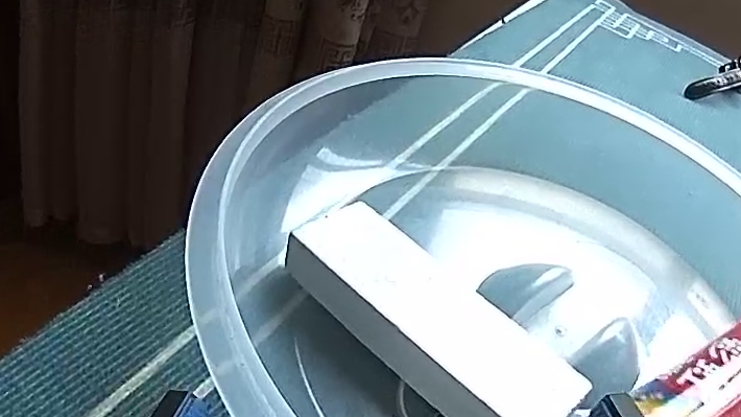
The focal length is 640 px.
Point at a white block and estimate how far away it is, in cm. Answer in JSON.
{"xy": [505, 390], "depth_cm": 15.0}
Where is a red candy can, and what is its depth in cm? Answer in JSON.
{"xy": [725, 390], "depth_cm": 15.2}
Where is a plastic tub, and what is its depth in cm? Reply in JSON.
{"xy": [517, 174], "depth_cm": 26.1}
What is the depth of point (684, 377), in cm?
15.6
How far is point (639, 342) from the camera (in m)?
0.200
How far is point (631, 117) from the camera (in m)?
0.255
